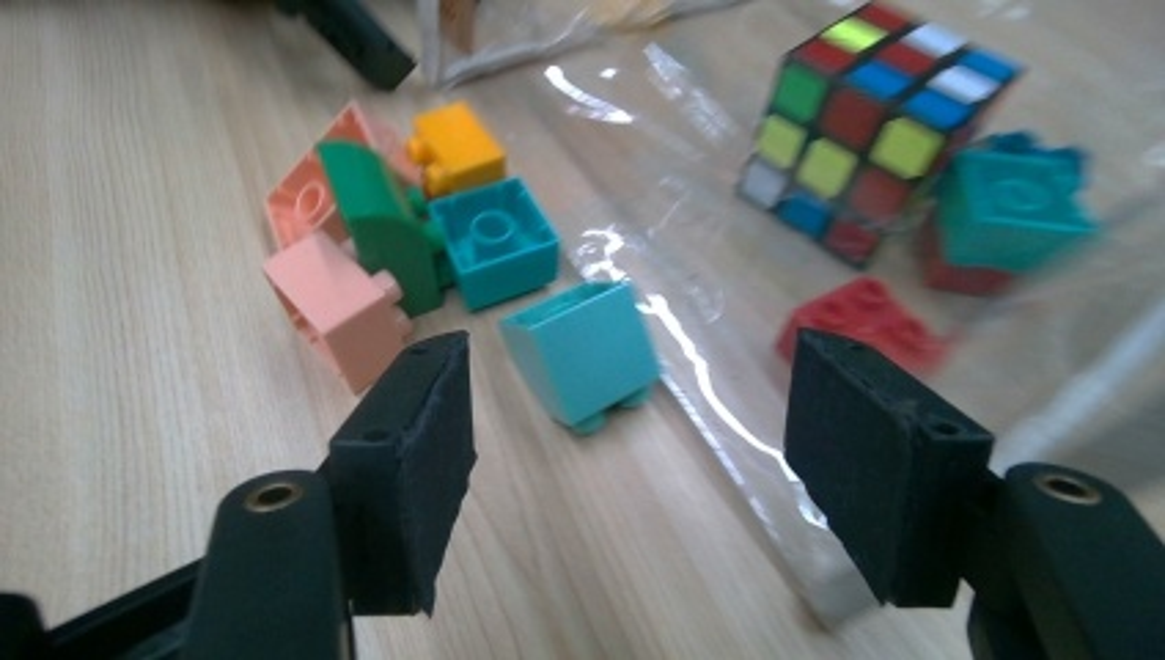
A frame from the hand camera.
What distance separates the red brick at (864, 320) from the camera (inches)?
6.9 in

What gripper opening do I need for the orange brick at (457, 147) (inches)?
1.0 in

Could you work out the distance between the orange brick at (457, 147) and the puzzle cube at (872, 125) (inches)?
5.0 in

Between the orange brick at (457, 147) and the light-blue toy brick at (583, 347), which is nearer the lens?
the light-blue toy brick

